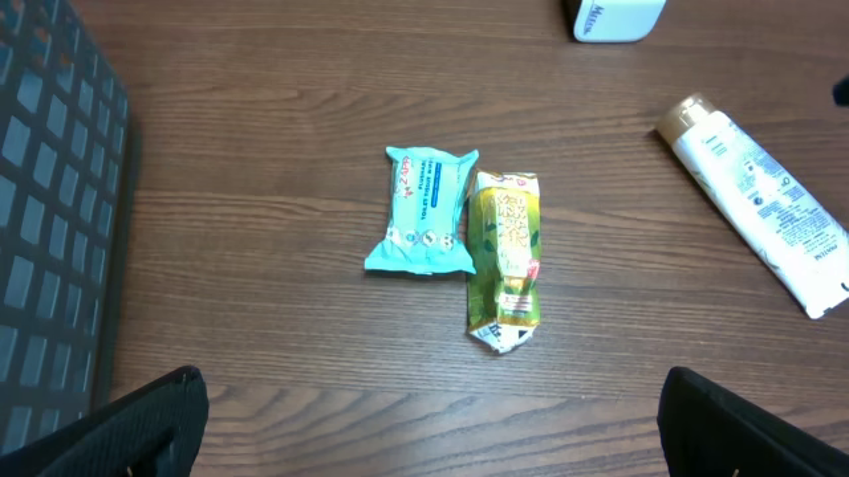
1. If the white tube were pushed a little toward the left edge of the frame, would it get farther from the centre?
no
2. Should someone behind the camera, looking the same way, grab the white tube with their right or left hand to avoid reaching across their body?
right
